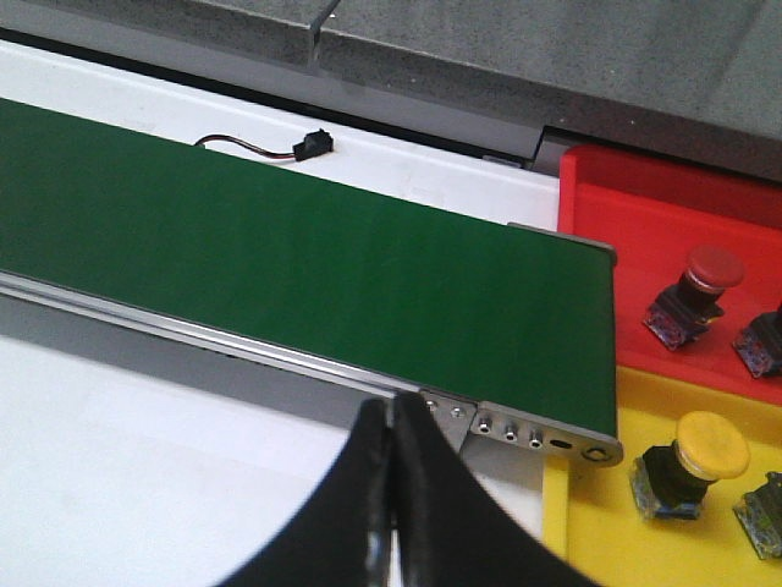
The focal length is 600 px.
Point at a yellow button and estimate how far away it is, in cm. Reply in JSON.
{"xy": [697, 456], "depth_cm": 31.7}
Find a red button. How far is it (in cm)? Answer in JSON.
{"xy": [700, 274], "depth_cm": 40.8}
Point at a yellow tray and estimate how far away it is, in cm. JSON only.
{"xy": [587, 520], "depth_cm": 36.2}
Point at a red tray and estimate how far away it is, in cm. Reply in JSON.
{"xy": [635, 225], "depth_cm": 55.2}
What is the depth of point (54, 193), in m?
0.40
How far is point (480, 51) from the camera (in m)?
0.54
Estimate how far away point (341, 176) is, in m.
0.55
